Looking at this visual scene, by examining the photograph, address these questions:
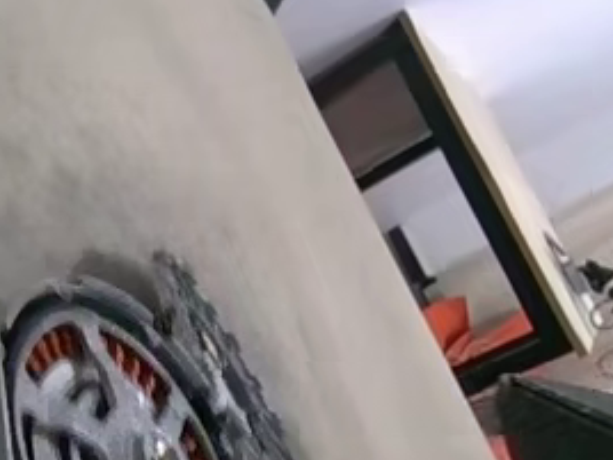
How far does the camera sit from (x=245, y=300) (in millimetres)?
336

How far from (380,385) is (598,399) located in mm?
353

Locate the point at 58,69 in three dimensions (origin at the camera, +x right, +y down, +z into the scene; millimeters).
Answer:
(-81, -53, 289)

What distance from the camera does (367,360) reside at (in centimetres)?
44.3

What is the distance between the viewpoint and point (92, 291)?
18.9 centimetres

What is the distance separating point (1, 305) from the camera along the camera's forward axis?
0.191 m

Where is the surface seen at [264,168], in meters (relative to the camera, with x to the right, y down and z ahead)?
(-0.022, -0.030, 0.448)

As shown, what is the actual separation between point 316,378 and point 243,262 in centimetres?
5.7

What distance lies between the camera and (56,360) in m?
0.164

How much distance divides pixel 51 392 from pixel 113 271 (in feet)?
0.314

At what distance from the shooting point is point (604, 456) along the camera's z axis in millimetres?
86

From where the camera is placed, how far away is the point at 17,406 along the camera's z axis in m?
0.143

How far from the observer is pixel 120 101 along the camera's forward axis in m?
0.323

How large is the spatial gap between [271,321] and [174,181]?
0.222 feet

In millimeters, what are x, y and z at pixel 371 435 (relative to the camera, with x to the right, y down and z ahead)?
(28, 90, 393)

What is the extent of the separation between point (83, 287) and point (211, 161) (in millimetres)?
202

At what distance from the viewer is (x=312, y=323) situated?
1.301ft

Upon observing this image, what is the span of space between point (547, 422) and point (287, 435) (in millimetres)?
214
